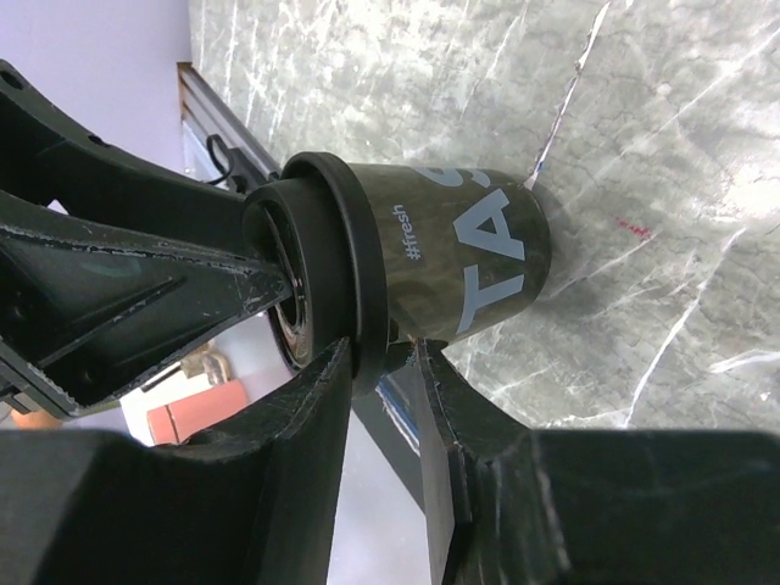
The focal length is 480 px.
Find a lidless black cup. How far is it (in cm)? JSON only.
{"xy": [443, 250], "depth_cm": 15.8}
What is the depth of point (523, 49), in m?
0.19
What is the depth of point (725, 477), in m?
0.03
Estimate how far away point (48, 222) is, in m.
0.14
